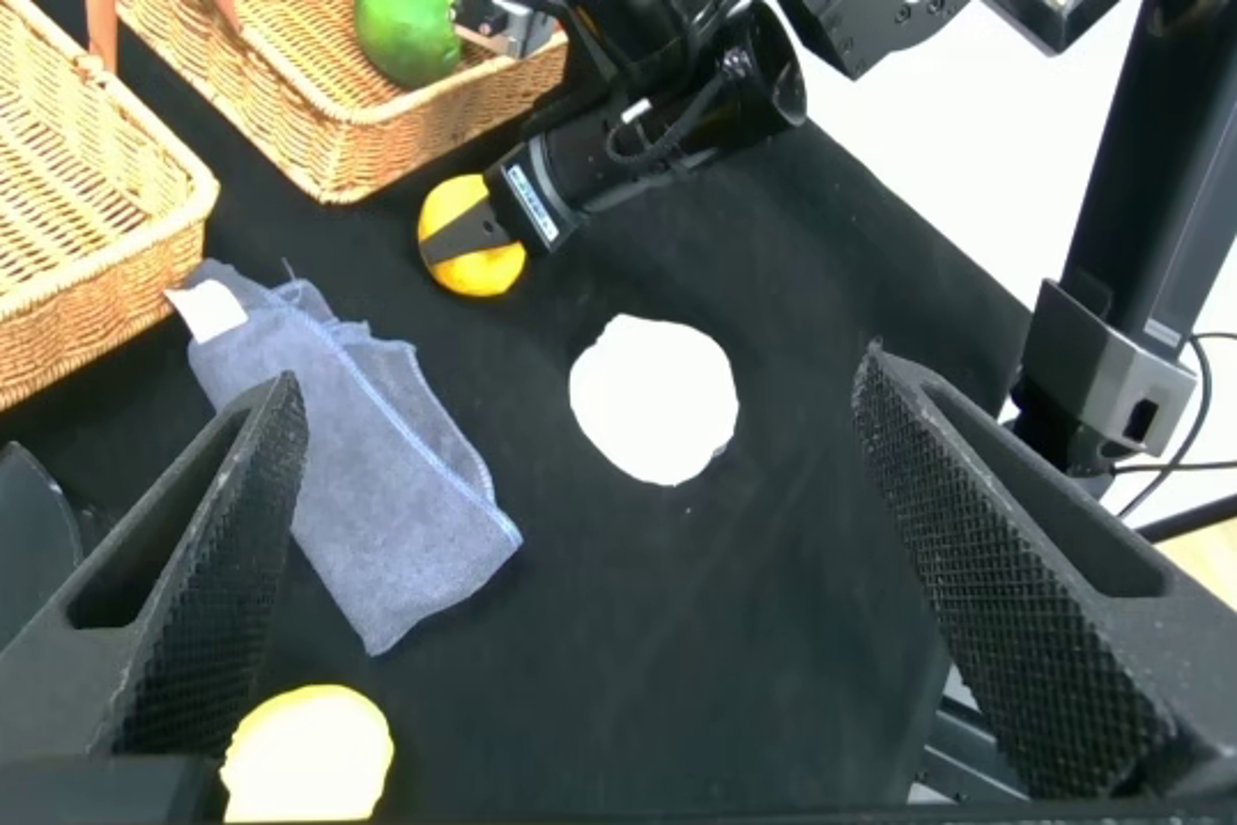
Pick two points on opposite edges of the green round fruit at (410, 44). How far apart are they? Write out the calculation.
Actual size ≈ 6.8 cm
Endpoints: (359, 44), (461, 44)
Size in pixels = 461 − 359 = 102 px
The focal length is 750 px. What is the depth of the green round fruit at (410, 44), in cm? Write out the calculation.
Distance = focal length × actual size / size in pixels = 750 × 6.8 / 102 = 50.0 cm
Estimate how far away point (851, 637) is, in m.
0.443
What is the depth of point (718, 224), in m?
0.609
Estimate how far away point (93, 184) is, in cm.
39.0
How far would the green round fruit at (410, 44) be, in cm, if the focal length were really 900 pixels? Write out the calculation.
Distance = focal length × actual size / size in pixels = 900 × 6.8 / 102 = 60.0 cm
